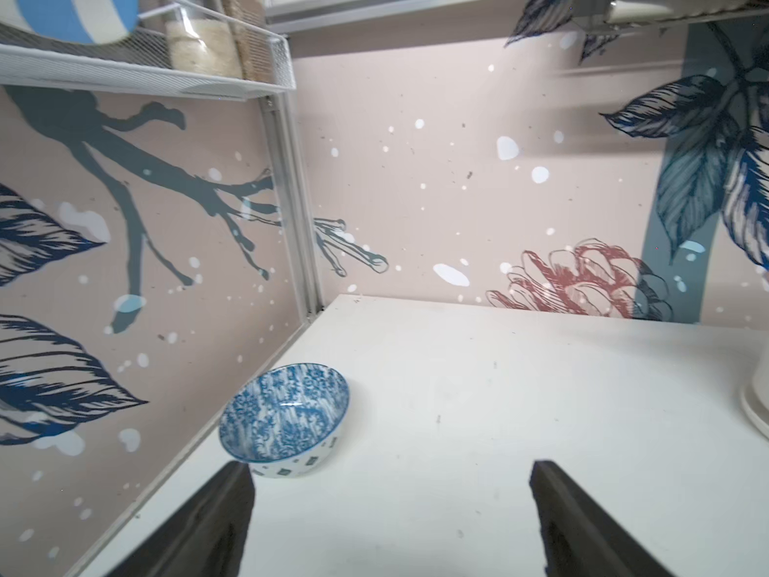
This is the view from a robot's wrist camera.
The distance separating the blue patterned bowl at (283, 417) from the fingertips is 29.5cm.
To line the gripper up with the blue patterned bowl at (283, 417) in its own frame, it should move 11.8cm to the left and 18.8cm down.
